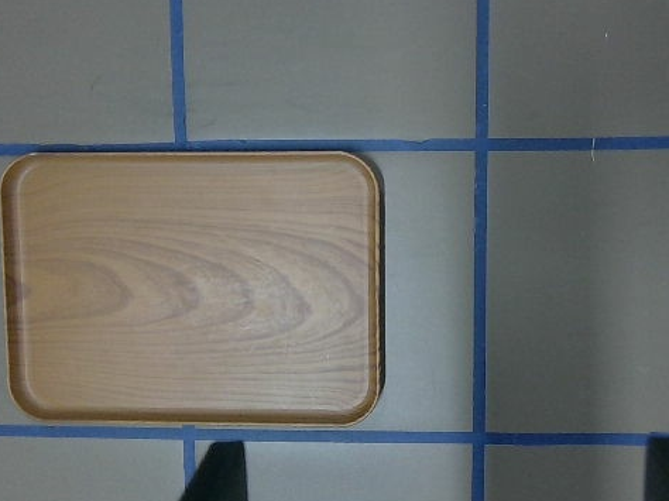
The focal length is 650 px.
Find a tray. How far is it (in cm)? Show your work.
Location: (184, 287)
Endpoints: (6, 288), (380, 288)
Size in pixels = 380 - 6 = 374 px
Real size ≈ 31.2 cm
Depth = focal length · real size / size in pixels = 650 · 31.2 / 374 = 54.2 cm
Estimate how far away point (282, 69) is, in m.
0.521
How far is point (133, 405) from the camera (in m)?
0.547
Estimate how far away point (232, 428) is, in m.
0.545
